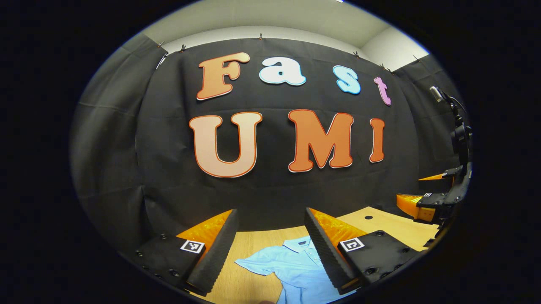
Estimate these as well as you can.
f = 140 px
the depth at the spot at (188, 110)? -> 570 millimetres.
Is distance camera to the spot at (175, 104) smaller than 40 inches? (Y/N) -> Y.
